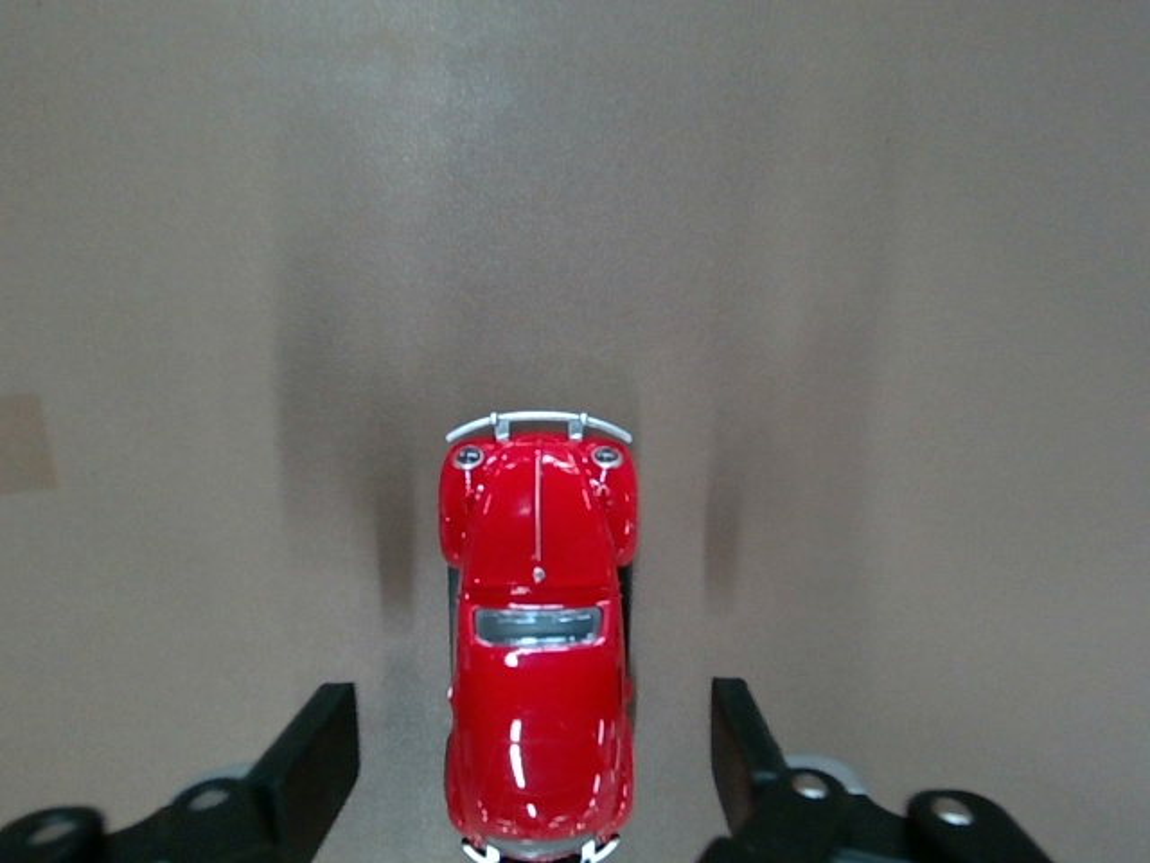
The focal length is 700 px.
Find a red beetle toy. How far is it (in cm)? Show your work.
Location: (536, 649)
Edge pixels: (453, 636), (626, 636)
Apparent size = 626 - 453 = 173 px
Physical size ~ 3.6 cm
Depth = focal length * physical size / apparent size = 700 * 3.6 / 173 = 14.6 cm
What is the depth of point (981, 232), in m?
0.170
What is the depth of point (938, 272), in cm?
17.0
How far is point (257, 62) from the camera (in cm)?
15.5
